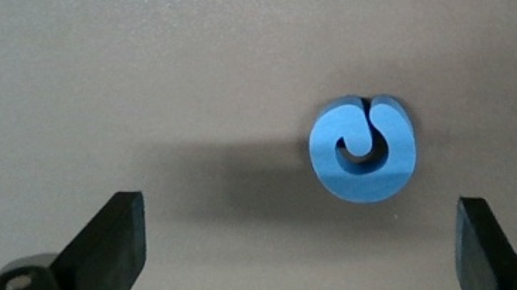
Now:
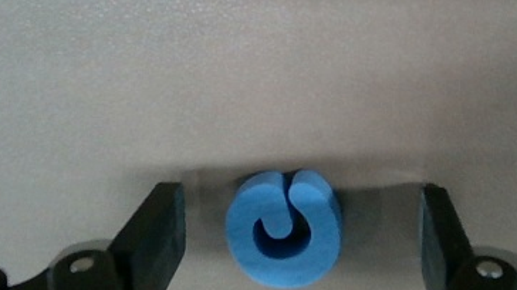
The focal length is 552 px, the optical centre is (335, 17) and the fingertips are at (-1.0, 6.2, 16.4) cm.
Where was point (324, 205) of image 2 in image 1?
[402, 124]
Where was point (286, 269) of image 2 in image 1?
[364, 184]
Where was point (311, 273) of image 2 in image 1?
[388, 188]
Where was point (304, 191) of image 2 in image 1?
[383, 111]
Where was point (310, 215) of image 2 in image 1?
[388, 133]
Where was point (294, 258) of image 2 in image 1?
[373, 174]
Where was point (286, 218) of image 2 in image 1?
[366, 136]
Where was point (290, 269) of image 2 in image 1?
[368, 184]
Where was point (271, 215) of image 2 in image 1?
[352, 134]
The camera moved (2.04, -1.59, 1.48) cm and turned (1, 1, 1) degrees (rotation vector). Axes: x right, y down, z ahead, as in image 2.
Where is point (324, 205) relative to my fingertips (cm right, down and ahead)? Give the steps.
Same point in image 1: (402, 124)
Lens distortion: small
With the camera's turn undone = (402, 124) rotated by (-1, -1, -1) degrees = (394, 133)
Parallax in y = 133 - 205 = -72 px
Pixels from centre = 133 - 17 = 116 px
Depth = (focal length * move down - pixels from centre * move ahead) / parallax = (552 * (-1.59) - 116 * 1.48) / (-72) = (-877.68 - 171.68) / (-72) = -1049.36 / (-72) = 14.6 cm
Right of the camera = (x - centre x) * depth / focal length = (324 - 335) * 14.6 / 552 = -0.3 cm
Down from the camera = (y - centre y) * depth / focal length = (205 - 17) * 14.6 / 552 = 5.0 cm
Offset = (right, down, depth) - fingertips = (-0.3, 5.0, 14.6) - (-1.0, 6.2, 16.4) = (0.7, -1.2, -1.8) cm
Between the fingers? maybe
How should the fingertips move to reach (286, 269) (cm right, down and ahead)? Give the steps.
Same point in image 1: (364, 184)
Lens distortion: small
With the camera's turn undone = (364, 184) rotated by (-1, -1, -1) degrees = (357, 194)
Parallax in y = 194 - 269 = -75 px
Pixels from centre = 194 - 17 = 177 px
Depth = (focal length * move down - pixels from centre * move ahead) / parallax = (552 * (-1.59) - 177 * 1.48) / (-75) = (-877.68 - 261.96) / (-75) = -1139.64 / (-75) = 15.2 cm
Right of the camera = (x - centre x) * depth / focal length = (286 - 335) * 15.2 / 552 = -1.3 cm
Down from the camera = (y - centre y) * depth / focal length = (269 - 17) * 15.2 / 552 = 6.9 cm
Offset = (right, down, depth) - fingertips = (-1.3, 6.9, 15.2) - (-1.0, 6.2, 16.4) = (-0.3, 0.7, -1.2) cm
Between the fingers? yes
